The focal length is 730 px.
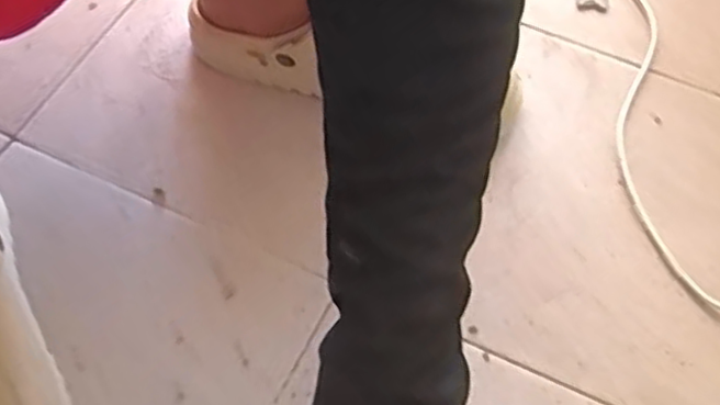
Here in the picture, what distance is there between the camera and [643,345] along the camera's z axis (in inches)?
19.90

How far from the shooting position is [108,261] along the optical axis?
553 mm

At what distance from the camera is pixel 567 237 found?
55.0 centimetres

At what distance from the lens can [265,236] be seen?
21.87 inches

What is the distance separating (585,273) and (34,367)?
38.0 centimetres

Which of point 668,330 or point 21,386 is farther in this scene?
point 668,330

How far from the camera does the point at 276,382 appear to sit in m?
0.501

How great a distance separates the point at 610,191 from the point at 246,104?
0.306 metres

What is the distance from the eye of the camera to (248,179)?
1.911 ft

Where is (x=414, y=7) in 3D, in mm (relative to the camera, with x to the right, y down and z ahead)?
(21, -72, 274)

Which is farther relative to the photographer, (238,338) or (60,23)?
(60,23)

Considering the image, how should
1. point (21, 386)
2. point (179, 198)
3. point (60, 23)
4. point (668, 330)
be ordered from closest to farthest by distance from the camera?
point (21, 386) → point (668, 330) → point (179, 198) → point (60, 23)

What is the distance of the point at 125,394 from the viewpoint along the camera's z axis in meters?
0.500

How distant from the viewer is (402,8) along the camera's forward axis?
27.5 centimetres

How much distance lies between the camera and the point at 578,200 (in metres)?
0.567

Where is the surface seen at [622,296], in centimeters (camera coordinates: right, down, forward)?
(19.5, 7.0, 52.4)

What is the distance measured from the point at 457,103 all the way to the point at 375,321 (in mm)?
91

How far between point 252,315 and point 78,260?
0.140 metres

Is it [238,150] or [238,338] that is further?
[238,150]

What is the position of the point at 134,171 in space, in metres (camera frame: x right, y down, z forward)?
(-0.177, -0.023, 0.592)

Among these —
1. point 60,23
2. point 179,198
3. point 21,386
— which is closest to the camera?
point 21,386

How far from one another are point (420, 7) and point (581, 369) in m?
0.323

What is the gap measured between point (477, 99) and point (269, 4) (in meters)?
0.324
